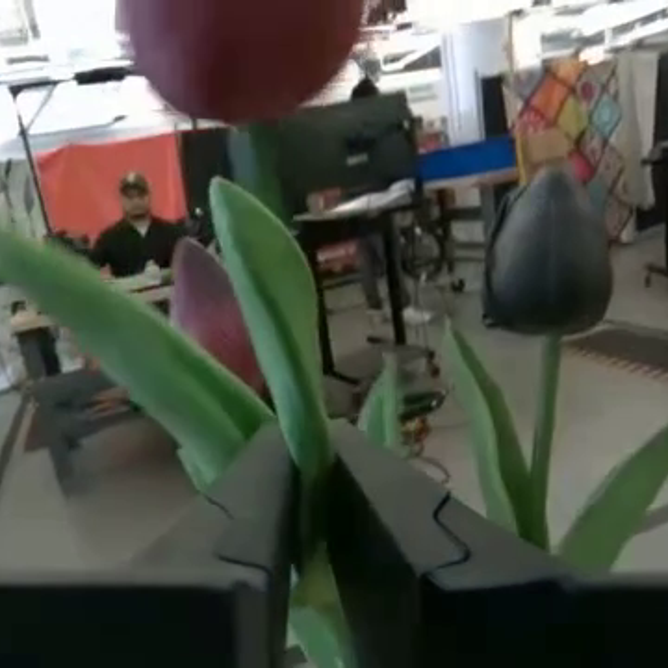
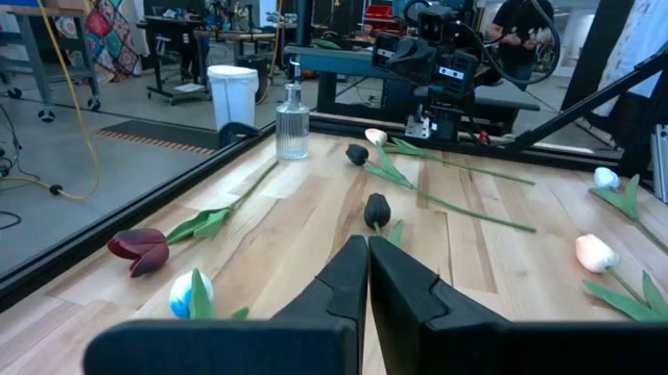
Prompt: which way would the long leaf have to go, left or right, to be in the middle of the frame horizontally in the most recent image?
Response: left

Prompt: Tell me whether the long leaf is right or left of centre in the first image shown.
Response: right

